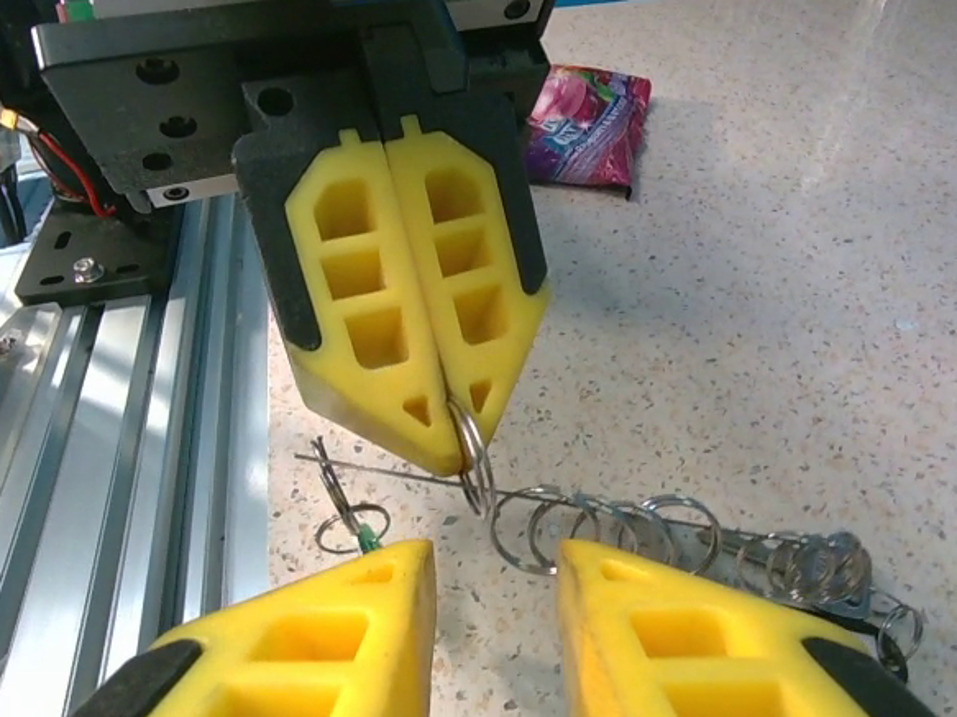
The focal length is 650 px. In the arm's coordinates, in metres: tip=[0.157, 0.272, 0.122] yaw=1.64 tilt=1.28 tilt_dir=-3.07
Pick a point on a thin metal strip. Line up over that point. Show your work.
Thin metal strip: pixel (33, 688)
Going straight down, the gripper lands: below the image
Gap right in the image ≈ -0.137 m
Gap up in the image ≈ 0.023 m
Image right, in the arm's axes = (cos(yaw), sin(yaw)) = (cos(1.64), sin(1.64)) = (-0.069, 0.998)
Image up, in the arm's axes = (-sin(yaw), cos(yaw)) = (-0.998, -0.069)
Move = gap right × image right + gap up × image up = -0.137 × (-0.069, 0.998) + 0.023 × (-0.998, -0.069) = (-0.014, -0.138) m
New position = tip + move = (0.157, 0.272) + (-0.014, -0.138) = (0.143, 0.134) m
Distance to move = √((-0.014)² + (-0.138)²) = 0.139 m
Already lined up (within 0.02 m)? 0.139 ≥ 0.02, so no
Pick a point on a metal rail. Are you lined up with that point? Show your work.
Metal rail: pixel (114, 517)
Going straight down, the gripper lands: below the image
Gap right in the image ≈ -0.137 m
Gap up in the image ≈ 0.079 m
Image right, in the arm's axes = (cos(yaw), sin(yaw)) = (cos(1.64), sin(1.64)) = (-0.069, 0.998)
Image up, in the arm's axes = (-sin(yaw), cos(yaw)) = (-0.998, -0.069)
Move = gap right × image right + gap up × image up = -0.137 × (-0.069, 0.998) + 0.079 × (-0.998, -0.069) = (-0.069, -0.142) m
New position = tip + move = (0.157, 0.272) + (-0.069, -0.142) = (0.088, 0.130) m
Distance to move = √((-0.069)² + (-0.142)²) = 0.158 m
Lined up (within 0.02 m)? 0.158 ≥ 0.02, so no
